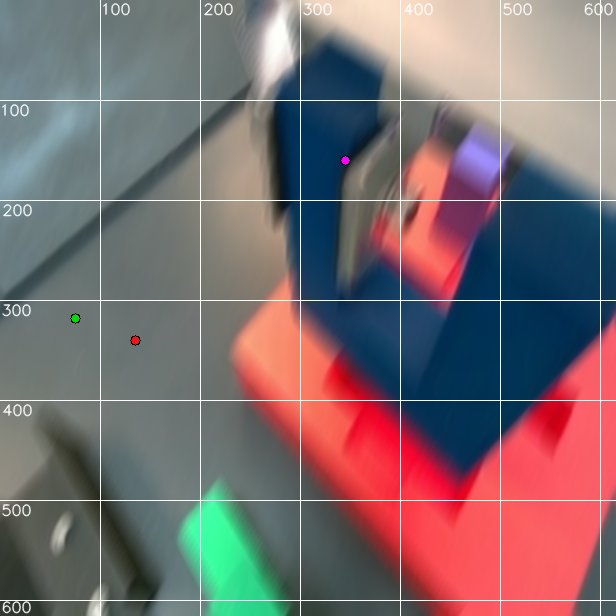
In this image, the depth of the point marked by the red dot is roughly 34.2 cm.
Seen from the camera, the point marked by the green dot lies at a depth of 35.4 cm.
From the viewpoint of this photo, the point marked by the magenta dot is 11.5 cm away.
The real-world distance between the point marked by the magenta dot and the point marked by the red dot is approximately 28.6 cm.
